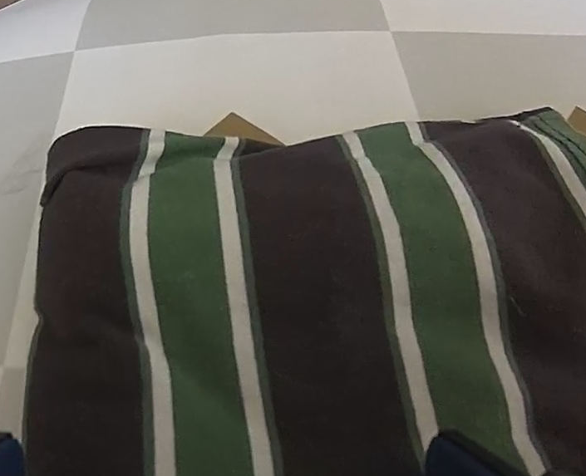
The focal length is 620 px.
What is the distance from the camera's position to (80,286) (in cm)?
19.2

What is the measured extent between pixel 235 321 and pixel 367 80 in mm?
165

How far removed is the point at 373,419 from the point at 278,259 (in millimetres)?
57

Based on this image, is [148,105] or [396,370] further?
[148,105]

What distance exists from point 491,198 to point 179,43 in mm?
196

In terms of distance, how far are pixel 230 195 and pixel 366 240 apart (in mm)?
47

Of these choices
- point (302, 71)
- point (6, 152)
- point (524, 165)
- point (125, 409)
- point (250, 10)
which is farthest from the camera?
point (250, 10)

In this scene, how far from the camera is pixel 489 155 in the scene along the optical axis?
0.23 m

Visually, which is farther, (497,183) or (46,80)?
(46,80)

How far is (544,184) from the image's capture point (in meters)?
0.22

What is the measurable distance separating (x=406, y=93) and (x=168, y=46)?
0.13 metres

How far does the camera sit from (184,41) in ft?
1.06

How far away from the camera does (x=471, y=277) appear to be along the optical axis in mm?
194

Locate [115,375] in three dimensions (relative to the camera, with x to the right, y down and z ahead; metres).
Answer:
(-0.053, 0.042, 0.179)

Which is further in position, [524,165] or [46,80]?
[46,80]

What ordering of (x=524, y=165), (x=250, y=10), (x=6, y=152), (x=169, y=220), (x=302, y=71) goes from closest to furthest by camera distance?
(x=169, y=220)
(x=524, y=165)
(x=6, y=152)
(x=302, y=71)
(x=250, y=10)

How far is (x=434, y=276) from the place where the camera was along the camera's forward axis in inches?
7.62

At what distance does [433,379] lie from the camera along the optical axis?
0.18 meters

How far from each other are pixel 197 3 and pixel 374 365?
253 millimetres

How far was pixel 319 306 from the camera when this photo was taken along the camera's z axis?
0.19 m

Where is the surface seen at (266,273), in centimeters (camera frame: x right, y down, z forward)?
(-0.8, 1.1, 19.3)

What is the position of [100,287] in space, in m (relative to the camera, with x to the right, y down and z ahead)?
(-0.061, 0.015, 0.191)

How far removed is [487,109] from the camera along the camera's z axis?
0.958 feet
